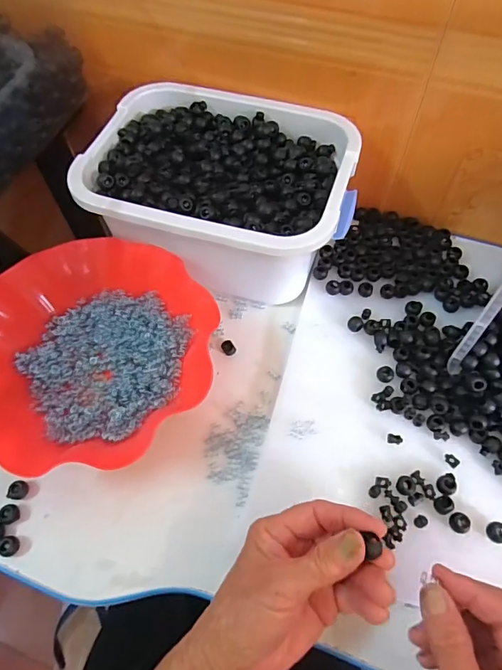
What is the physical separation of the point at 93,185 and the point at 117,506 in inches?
11.73

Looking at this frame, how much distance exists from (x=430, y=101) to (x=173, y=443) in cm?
39.8

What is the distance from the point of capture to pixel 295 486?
1.248 feet

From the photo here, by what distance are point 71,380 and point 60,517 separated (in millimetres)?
123

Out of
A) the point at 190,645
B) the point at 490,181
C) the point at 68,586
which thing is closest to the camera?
the point at 190,645

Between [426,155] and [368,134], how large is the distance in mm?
64

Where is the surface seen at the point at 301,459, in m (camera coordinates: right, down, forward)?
(0.044, 0.109, 0.390)

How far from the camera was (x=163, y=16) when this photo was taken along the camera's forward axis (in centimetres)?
44.6

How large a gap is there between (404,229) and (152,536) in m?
0.41

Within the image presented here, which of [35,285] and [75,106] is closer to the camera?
[35,285]

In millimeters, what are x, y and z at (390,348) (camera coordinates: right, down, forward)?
(137, 14, 437)

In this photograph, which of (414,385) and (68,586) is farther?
(414,385)

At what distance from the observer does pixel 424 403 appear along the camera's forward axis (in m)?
0.41

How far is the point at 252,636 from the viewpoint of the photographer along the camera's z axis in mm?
263

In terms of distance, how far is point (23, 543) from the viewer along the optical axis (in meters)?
0.37

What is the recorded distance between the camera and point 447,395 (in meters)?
0.41

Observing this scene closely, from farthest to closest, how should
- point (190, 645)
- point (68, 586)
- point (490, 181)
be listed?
1. point (490, 181)
2. point (68, 586)
3. point (190, 645)

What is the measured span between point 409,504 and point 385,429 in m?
0.06

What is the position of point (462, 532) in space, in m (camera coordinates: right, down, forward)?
(0.169, 0.157, 0.356)

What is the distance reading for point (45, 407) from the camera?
1.359 ft

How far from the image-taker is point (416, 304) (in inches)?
18.06

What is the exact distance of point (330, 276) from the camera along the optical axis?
47.6 centimetres
